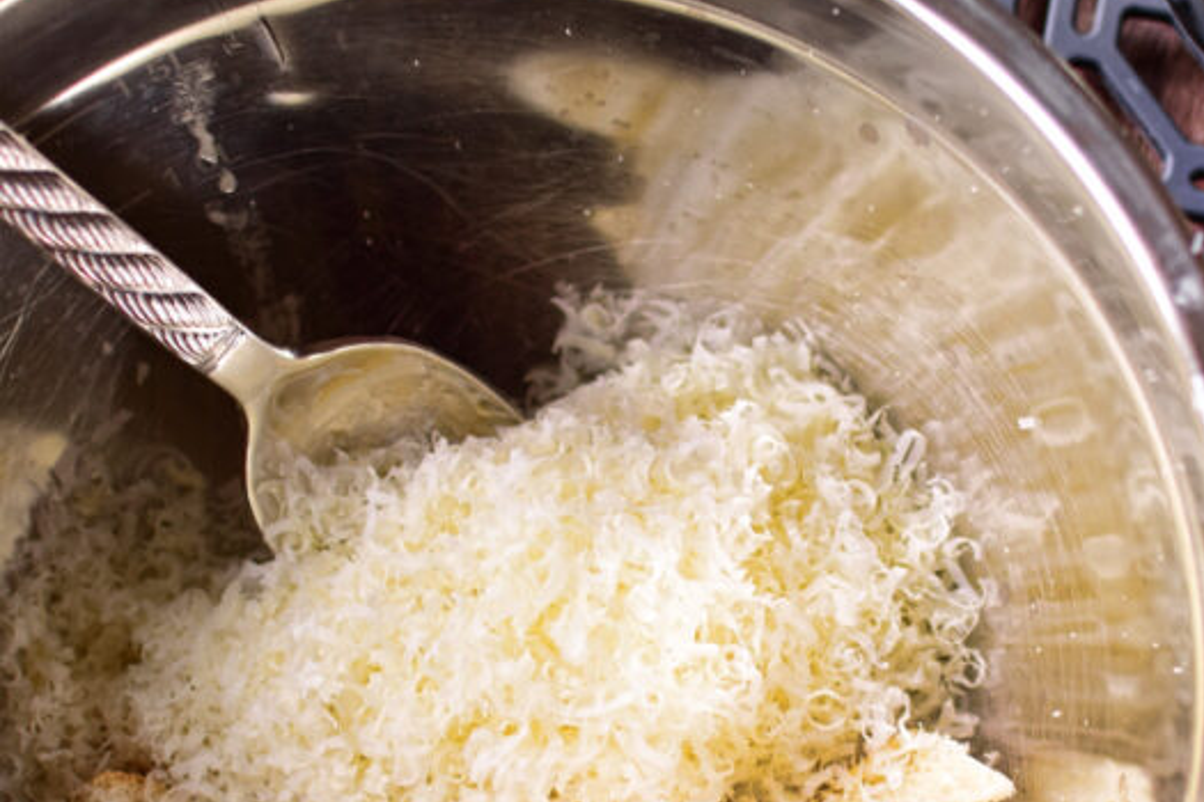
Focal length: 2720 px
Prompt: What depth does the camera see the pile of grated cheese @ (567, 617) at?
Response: 17.3in

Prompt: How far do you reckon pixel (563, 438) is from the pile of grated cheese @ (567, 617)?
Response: 1.4in

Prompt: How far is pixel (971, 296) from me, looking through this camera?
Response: 17.1in

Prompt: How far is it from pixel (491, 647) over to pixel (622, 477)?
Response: 1.5in

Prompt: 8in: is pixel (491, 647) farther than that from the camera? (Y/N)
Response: Y

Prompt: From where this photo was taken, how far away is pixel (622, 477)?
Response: 17.9in

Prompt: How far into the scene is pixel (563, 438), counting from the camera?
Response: 18.1in

